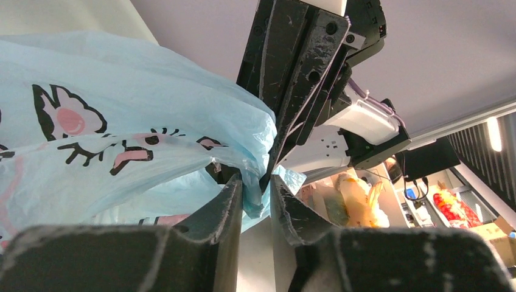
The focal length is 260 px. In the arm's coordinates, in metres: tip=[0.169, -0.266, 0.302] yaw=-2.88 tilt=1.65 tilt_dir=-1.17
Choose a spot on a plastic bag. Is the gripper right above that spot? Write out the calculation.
Plastic bag: pixel (120, 118)
Spot straight below the gripper: (257, 179)
Gap right in the picture ≈ -0.059 m
Gap up in the picture ≈ 0.041 m
Picture right, in the arm's axes = (cos(yaw), sin(yaw)) = (cos(-2.88), sin(-2.88)) = (-0.966, -0.259)
Picture up, in the arm's axes = (-sin(yaw), cos(yaw)) = (0.259, -0.966)
Move = gap right × picture right + gap up × picture up = -0.059 × (-0.966, -0.259) + 0.041 × (0.259, -0.966) = (0.068, -0.024) m
Target = tip + move = (0.169, -0.266) + (0.068, -0.024) = (0.237, -0.290) m
Length of the move = √(0.068² + (-0.024)²) = 0.072 m
Lined up (within 0.02 m)? 0.072 ≥ 0.02, so no
